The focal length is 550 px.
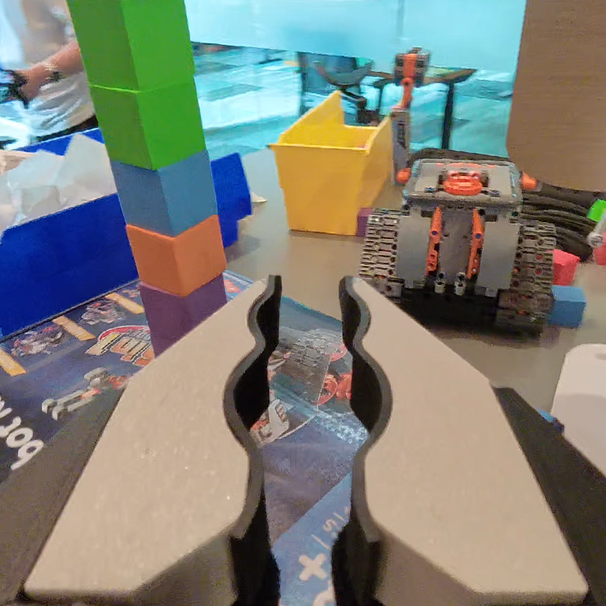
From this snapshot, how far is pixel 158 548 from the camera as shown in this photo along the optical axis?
0.216ft

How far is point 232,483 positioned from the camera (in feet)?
0.245

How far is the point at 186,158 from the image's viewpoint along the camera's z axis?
0.196m

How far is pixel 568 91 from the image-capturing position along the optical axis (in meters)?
0.250

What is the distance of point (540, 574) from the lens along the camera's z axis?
63 mm

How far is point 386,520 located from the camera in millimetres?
70

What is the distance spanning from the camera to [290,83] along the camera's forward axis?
3905mm
